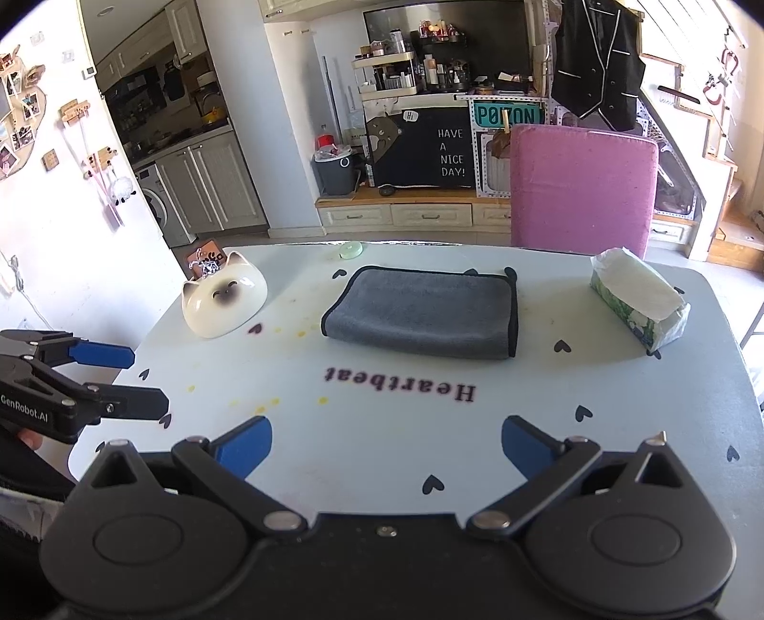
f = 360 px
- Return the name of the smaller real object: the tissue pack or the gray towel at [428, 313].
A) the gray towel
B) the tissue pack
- B
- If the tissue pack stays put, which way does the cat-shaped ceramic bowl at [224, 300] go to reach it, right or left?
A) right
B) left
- A
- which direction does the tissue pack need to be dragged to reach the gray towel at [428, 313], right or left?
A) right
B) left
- B
